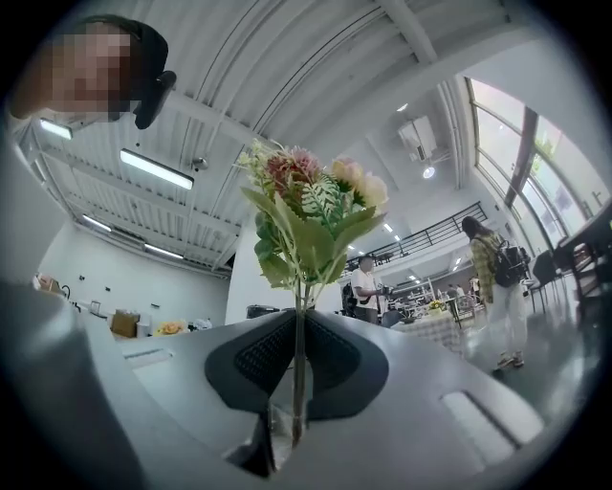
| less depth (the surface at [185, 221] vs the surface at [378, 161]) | The surface at [185, 221] |
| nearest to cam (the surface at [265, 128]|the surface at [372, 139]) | The surface at [265, 128] |
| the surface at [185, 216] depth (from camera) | 2.28m |
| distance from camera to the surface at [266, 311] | 2.29m |
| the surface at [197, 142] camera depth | 1.34m |
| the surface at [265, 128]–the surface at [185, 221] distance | 2.70m |
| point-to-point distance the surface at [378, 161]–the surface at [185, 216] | 6.07m |
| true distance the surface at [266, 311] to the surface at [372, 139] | 5.62m |
